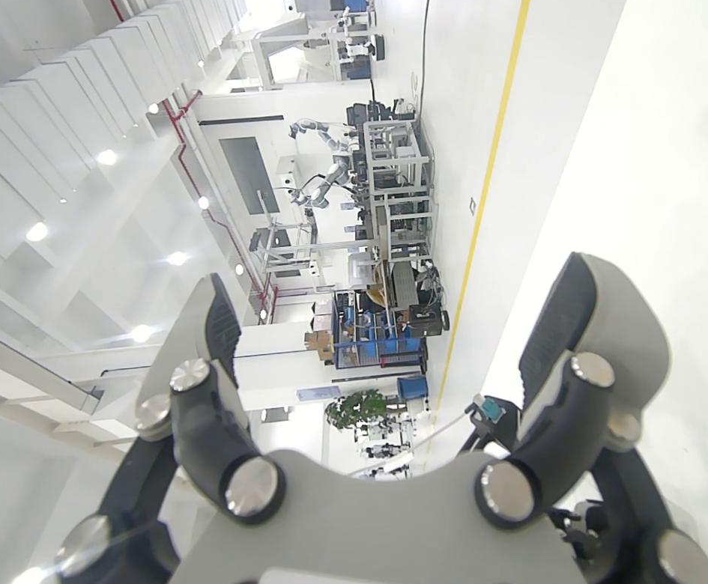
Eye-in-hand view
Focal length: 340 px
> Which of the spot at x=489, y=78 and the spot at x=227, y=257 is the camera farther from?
spot at x=227, y=257
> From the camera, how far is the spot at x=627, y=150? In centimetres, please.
25
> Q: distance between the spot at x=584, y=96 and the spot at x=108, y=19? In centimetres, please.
613
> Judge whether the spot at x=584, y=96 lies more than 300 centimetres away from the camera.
No
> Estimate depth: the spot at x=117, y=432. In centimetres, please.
560
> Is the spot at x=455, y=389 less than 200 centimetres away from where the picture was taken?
No
